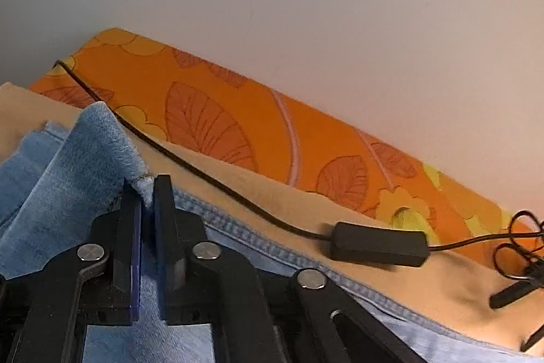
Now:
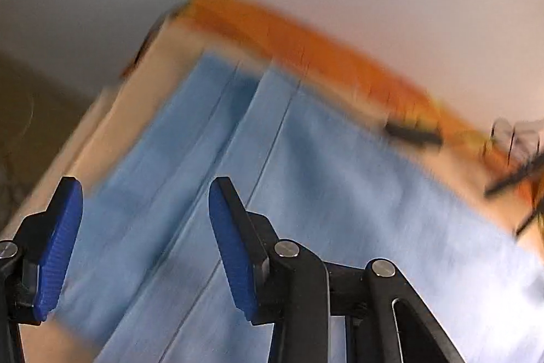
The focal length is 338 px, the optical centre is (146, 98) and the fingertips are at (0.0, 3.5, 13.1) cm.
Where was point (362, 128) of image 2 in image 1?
[281, 249]
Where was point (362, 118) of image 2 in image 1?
[288, 237]
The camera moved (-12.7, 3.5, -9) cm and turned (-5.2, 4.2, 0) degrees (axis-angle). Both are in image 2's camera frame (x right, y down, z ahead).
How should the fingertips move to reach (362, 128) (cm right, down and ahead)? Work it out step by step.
Same point in image 1: (281, 249)
Lens distortion: too large to triangulate
Estimated depth ≈ 23.7 cm
Right of the camera ≈ 17.8 cm
Down from the camera ≈ 2.5 cm
From the fingertips = (right, down, depth) - fingertips = (17.8, 2.5, 23.7) - (0.0, 3.5, 13.1) = (17.8, -1.0, 10.6) cm
Between the fingers? no
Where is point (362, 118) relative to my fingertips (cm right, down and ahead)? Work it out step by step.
Same point in image 1: (288, 237)
Lens distortion: too large to triangulate
Estimated depth ≈ 24.5 cm
Right of the camera ≈ 18.4 cm
Down from the camera ≈ 1.7 cm
From the fingertips = (right, down, depth) - fingertips = (18.4, 1.7, 24.5) - (0.0, 3.5, 13.1) = (18.4, -1.8, 11.4) cm
Between the fingers? no
